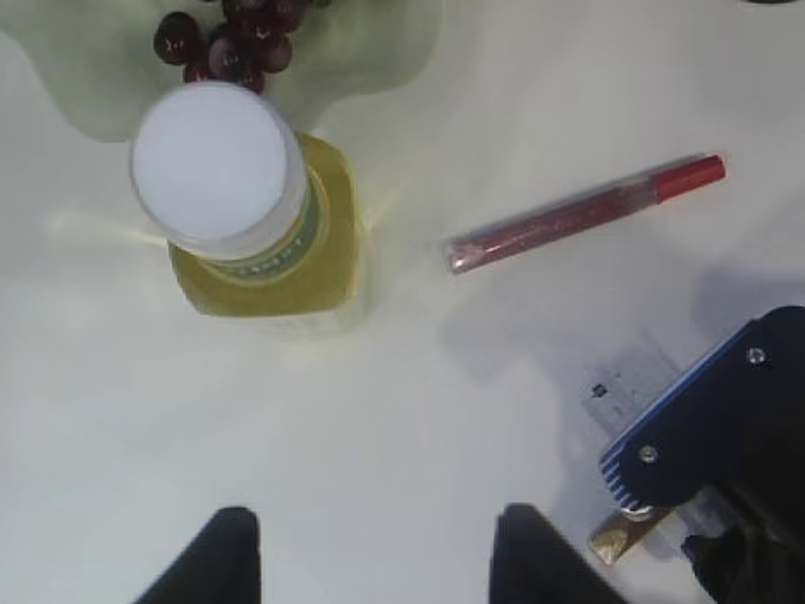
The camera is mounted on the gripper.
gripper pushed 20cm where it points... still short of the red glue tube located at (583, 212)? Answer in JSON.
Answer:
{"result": true}
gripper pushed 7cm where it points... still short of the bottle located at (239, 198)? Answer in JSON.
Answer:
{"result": true}
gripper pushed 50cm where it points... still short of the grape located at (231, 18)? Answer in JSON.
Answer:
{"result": false}
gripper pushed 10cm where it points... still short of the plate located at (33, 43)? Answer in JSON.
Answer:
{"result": true}
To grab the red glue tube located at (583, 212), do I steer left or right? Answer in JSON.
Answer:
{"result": "right"}
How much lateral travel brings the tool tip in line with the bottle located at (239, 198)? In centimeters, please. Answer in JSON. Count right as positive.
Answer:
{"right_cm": -3}
